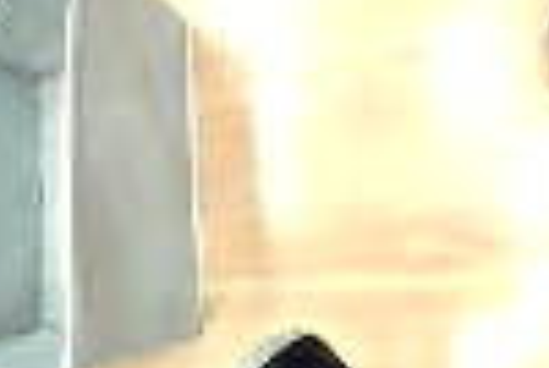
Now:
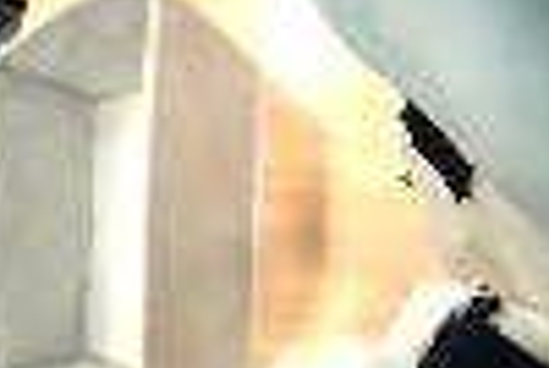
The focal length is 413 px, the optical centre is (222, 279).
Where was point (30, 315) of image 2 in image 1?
out of view
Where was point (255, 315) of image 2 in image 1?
[196, 250]
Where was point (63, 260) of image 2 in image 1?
[14, 232]
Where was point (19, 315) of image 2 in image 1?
out of view
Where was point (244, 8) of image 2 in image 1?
out of view
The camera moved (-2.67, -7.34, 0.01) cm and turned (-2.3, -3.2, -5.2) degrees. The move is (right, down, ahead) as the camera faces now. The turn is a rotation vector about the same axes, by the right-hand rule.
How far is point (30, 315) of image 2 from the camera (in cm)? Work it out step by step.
In image 1: out of view, so can't triangulate
Depth ≈ 43.2 cm
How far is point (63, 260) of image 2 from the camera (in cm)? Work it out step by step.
In image 1: (14, 232)
Lens distortion: too large to triangulate
Depth ≈ 46.4 cm
